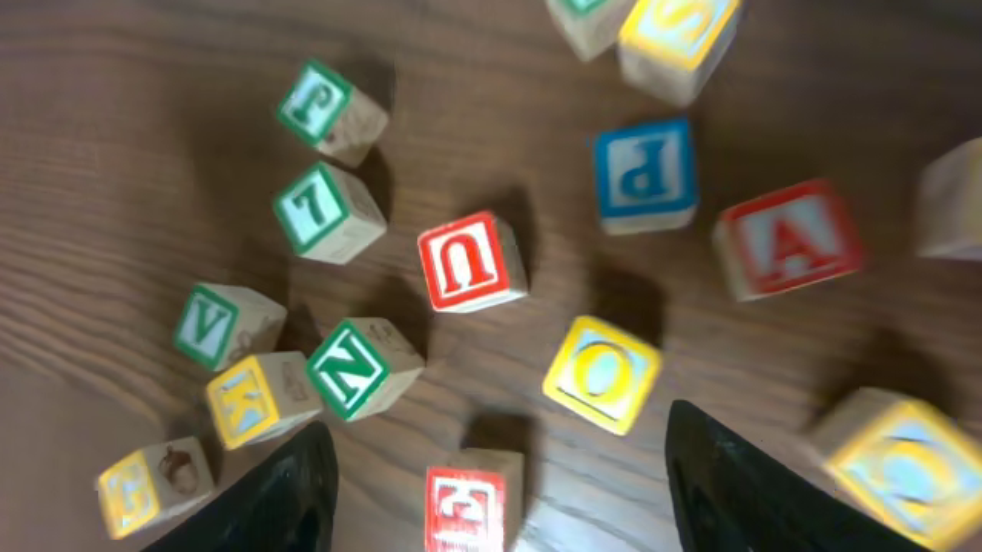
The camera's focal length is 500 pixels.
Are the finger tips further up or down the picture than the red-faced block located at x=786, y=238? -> down
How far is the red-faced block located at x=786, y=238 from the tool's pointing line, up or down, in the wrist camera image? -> up by 0.8 inches
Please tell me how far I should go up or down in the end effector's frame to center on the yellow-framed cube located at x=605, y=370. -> down by 0.9 inches
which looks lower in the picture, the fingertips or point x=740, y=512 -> point x=740, y=512
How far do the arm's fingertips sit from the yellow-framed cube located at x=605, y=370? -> 3.0 inches
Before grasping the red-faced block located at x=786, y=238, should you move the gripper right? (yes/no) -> yes
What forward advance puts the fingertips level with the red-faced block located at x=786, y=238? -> 2.7 inches
